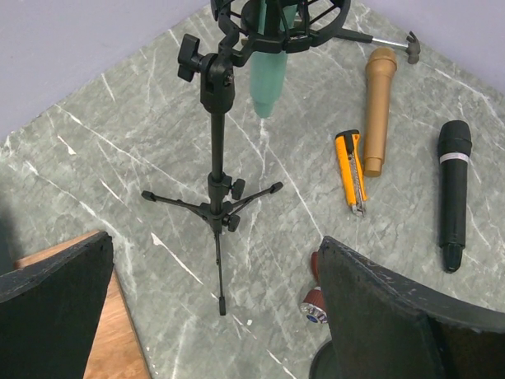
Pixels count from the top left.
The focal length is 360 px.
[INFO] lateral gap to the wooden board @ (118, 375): Left: 12 cm.
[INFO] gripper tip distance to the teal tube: 20 cm.
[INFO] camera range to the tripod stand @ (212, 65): 21 cm.
